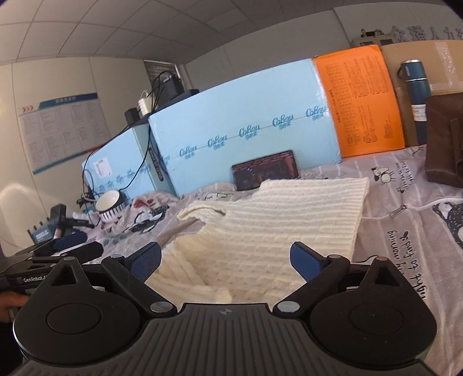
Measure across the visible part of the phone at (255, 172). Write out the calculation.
Physical span ≈ 16.1 cm
Edge pixels: (233, 178), (296, 163)
Span in the image = sqrt((296 - 233)^2 + (178 - 163)^2) = 65 px
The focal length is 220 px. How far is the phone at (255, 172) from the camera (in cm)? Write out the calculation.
Distance from the camera = focal length * physical span / span in the image = 220 * 16.1 / 65 = 54.5 cm
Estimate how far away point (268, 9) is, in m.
2.497
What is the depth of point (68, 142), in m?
1.948
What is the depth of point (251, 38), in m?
3.412
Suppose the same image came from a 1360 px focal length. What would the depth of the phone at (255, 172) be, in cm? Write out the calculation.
Distance from the camera = focal length * physical span / span in the image = 1360 * 16.1 / 65 = 336.9 cm
